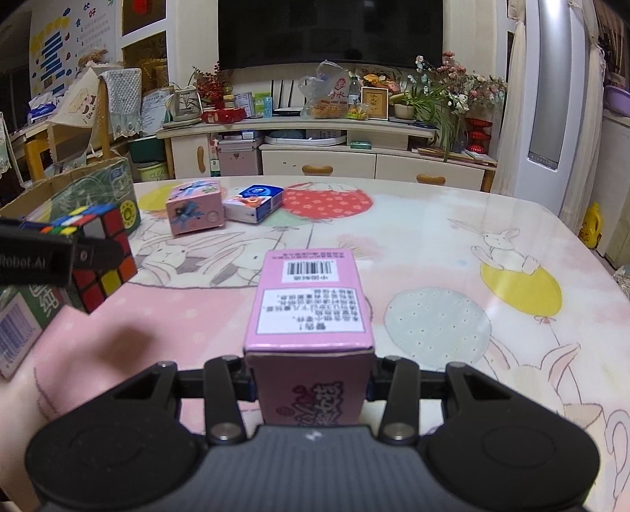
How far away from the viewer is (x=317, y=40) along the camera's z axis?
1.060 meters

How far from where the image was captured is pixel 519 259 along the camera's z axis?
0.280m

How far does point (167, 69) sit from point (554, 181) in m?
2.019

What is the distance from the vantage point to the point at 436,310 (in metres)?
0.218

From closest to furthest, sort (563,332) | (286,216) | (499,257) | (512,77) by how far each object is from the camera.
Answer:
1. (563,332)
2. (499,257)
3. (286,216)
4. (512,77)

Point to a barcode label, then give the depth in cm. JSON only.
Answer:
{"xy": [311, 303], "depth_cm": 11.0}

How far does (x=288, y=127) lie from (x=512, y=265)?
1.133 m

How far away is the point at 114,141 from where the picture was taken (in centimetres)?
120.4

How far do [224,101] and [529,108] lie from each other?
1.410 metres

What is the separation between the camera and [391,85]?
45.09 inches

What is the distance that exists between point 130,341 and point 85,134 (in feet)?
5.074

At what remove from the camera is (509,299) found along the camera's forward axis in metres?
0.225

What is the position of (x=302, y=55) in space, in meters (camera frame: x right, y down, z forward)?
(-0.053, -1.049, 1.117)

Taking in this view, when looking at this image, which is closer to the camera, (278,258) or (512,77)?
(278,258)

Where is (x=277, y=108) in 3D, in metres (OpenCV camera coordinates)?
(-0.188, -0.855, 1.327)

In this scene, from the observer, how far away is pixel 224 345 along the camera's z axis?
193 millimetres

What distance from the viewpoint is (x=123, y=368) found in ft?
0.559

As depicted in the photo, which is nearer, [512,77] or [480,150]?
[512,77]
